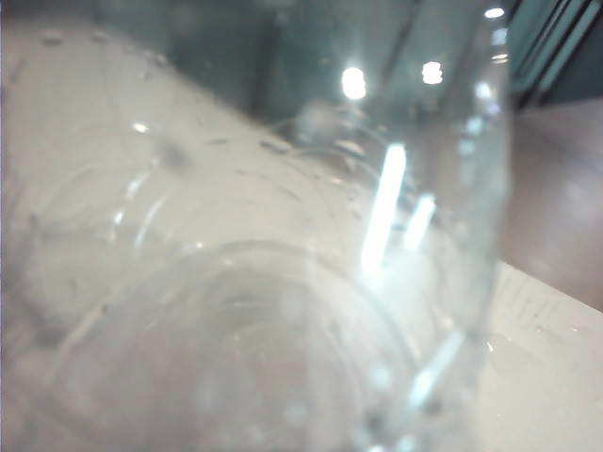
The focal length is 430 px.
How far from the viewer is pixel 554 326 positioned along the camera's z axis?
31.0 cm

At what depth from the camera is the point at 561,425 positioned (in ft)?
0.785

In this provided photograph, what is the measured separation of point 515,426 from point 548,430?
2.1cm

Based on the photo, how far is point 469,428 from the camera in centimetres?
21.9

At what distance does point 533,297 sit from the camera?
1.085 ft

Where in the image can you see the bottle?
[283,282]

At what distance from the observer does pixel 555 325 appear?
312 mm

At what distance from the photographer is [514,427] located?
8.99 inches

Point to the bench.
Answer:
[546,377]

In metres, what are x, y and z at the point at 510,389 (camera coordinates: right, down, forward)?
(0.118, 0.095, 0.249)

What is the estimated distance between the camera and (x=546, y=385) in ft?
0.855

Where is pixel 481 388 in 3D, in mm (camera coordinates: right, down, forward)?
(99, 92, 243)

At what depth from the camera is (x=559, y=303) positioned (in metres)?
0.333
